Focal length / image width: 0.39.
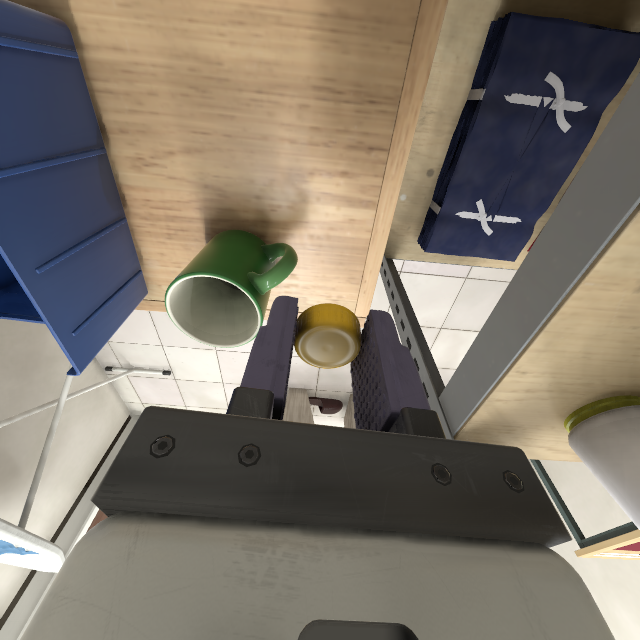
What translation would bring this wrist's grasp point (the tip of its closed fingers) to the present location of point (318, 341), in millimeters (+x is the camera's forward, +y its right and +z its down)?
(-12, -4, 3)

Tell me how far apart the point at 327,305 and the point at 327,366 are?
3.0cm

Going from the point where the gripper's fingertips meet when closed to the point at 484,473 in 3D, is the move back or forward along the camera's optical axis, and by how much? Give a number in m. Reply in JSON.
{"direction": "back", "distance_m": 0.068}

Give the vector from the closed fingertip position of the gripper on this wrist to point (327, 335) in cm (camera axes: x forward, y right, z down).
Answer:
(-1.4, 0.0, 0.0)

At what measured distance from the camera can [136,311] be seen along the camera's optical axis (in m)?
1.371

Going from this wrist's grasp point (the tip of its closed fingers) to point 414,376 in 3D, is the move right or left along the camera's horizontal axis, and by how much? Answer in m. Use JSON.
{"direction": "right", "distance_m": 0.029}

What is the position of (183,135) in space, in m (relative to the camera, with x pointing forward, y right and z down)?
(0.227, -0.115, -0.155)

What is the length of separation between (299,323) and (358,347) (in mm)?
29

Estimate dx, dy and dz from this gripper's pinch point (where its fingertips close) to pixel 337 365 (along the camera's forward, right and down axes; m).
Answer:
(-0.003, 0.005, 0.015)

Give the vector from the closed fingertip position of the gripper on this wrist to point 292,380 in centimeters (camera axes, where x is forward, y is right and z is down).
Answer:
(156.3, -17.6, 37.4)

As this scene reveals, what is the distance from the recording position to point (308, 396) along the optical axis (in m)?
1.797

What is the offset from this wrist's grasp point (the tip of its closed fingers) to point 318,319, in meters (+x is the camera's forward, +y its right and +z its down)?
(-0.017, -0.004, -0.007)

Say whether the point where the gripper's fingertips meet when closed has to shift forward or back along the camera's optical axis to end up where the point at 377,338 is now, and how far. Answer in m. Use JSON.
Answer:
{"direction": "back", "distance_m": 0.026}

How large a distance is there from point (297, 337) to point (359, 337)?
0.090 feet

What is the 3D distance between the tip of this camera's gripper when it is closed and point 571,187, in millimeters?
157

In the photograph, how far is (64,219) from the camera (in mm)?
200

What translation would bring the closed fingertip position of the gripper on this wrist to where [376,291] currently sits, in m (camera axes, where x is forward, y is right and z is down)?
(1.134, 0.262, -0.141)

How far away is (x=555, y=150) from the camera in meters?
0.410

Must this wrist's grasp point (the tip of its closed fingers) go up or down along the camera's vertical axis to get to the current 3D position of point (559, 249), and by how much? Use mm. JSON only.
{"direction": "up", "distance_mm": 46}

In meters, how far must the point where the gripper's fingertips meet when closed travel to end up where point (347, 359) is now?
0.016
